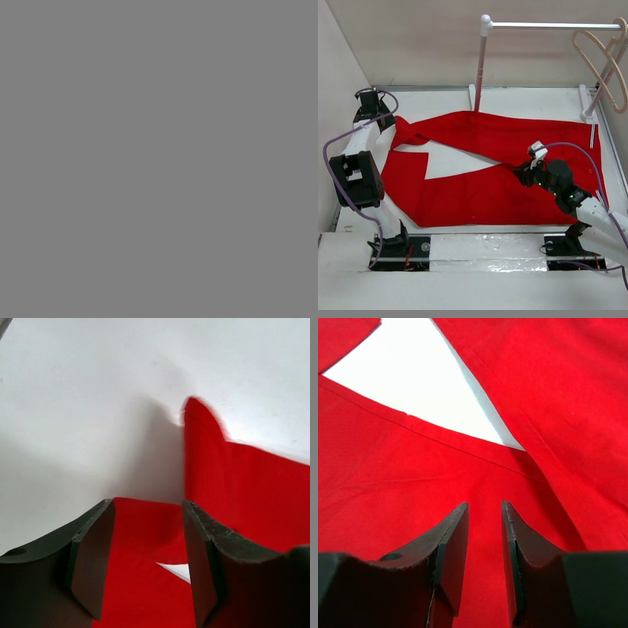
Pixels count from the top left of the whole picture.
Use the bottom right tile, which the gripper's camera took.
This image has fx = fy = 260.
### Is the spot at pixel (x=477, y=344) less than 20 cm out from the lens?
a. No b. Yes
a

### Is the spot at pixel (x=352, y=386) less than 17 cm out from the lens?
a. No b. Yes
a

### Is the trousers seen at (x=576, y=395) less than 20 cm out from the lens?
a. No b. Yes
a

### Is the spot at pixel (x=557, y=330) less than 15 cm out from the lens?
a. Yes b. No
b

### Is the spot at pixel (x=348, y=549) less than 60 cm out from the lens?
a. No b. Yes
b

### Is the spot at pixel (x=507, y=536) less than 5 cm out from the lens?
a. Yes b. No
b

